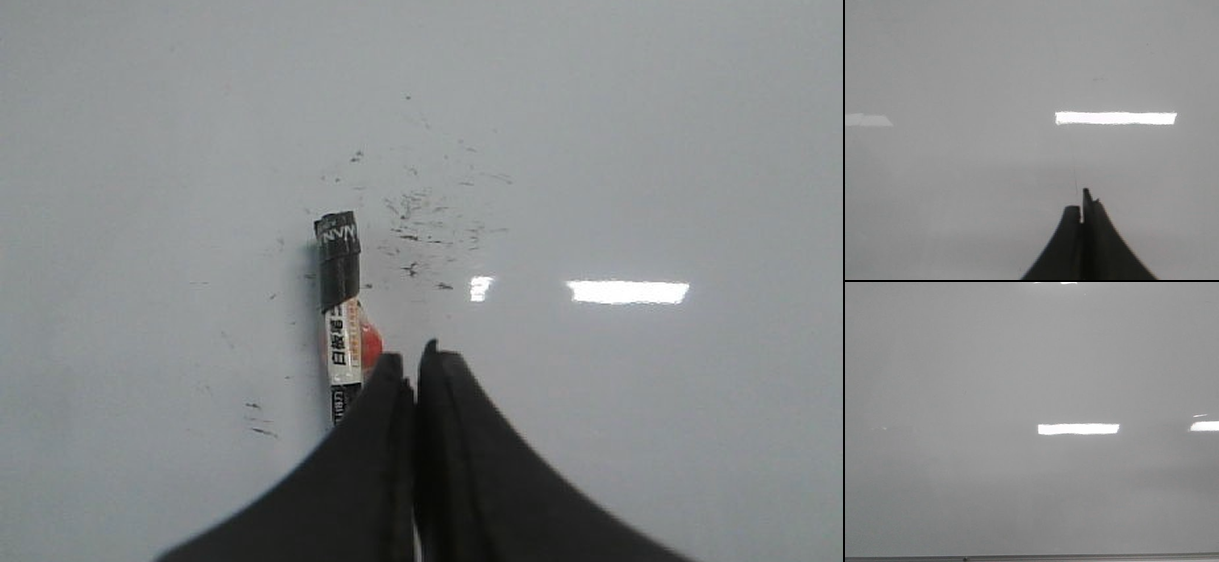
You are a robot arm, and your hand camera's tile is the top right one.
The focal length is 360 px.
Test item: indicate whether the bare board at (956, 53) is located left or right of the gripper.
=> left
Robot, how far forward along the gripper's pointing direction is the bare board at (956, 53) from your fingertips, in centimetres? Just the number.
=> 22.2
